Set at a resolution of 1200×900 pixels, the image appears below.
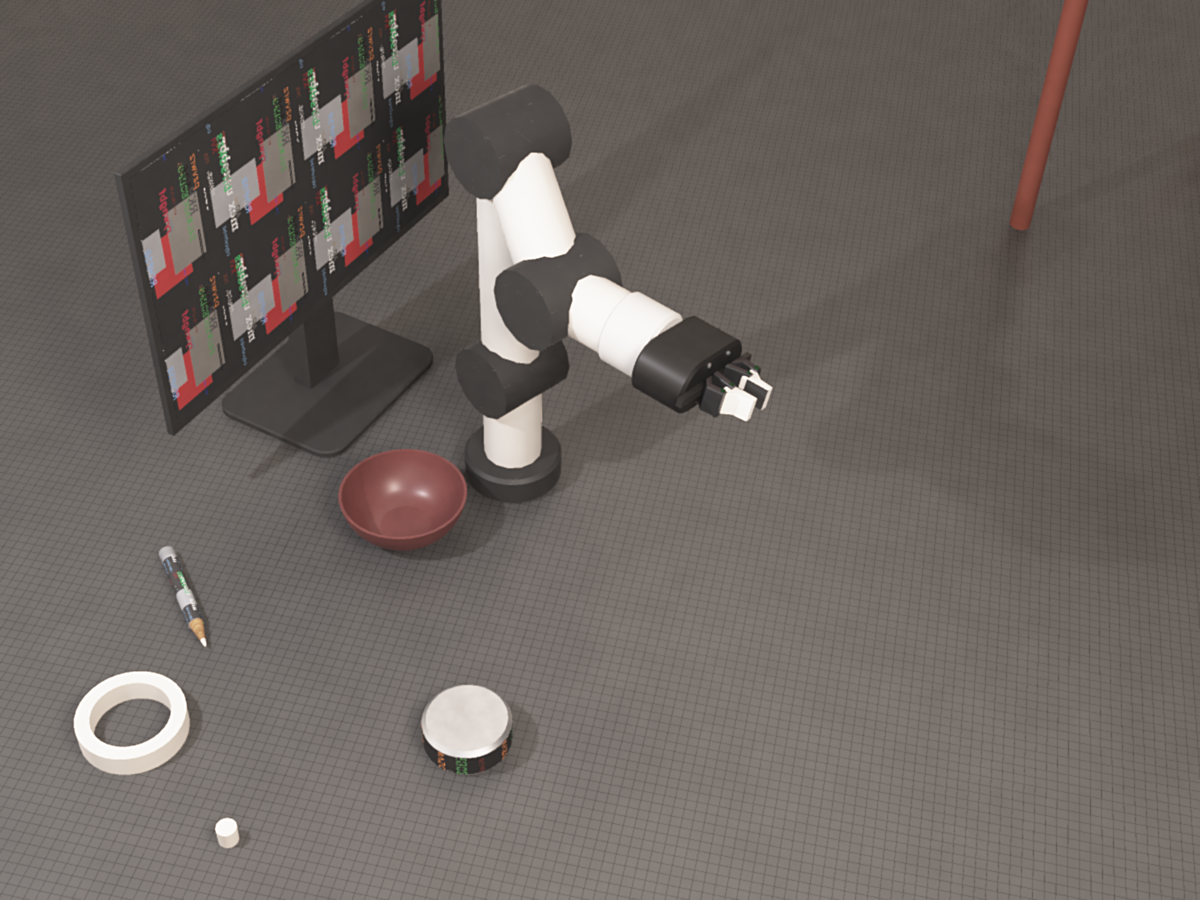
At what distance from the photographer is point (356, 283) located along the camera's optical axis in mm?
2047

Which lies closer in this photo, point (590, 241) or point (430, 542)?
point (590, 241)

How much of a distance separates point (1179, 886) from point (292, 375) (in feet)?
3.618

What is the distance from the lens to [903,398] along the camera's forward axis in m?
1.917

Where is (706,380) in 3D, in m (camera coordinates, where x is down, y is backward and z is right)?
(-0.061, -1.406, 0.093)

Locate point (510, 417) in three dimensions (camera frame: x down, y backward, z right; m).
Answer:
(-0.035, -1.708, -0.095)

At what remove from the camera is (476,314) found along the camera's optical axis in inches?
79.07

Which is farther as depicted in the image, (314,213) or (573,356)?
(573,356)

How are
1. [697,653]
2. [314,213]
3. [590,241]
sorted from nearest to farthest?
[590,241], [697,653], [314,213]

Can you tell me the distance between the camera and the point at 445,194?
197.7 centimetres

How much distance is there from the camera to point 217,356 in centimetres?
167.1

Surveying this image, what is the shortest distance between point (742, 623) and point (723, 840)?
262 mm

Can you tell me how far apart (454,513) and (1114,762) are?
712 mm

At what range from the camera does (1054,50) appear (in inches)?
78.92

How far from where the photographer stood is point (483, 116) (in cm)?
147.0

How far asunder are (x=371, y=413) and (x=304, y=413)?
77 mm

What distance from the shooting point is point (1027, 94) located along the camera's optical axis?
244.0 centimetres
